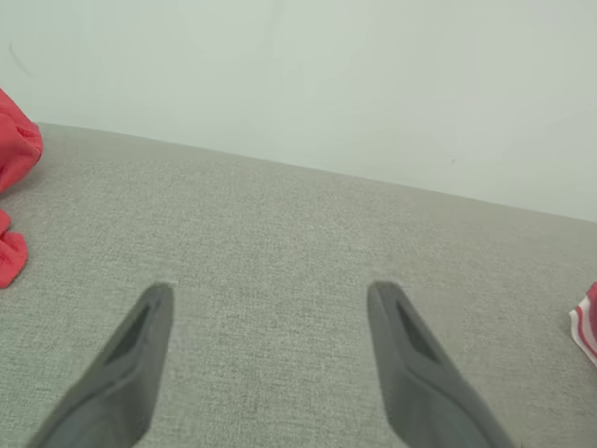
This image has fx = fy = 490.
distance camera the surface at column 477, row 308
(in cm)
31.5 centimetres

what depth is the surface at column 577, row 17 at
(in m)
0.624 metres

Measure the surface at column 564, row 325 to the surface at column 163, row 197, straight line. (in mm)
291 millimetres

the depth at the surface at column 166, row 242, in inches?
12.1 inches

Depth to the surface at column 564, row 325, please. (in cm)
32.2 centimetres

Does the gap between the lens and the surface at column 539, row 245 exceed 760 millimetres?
no

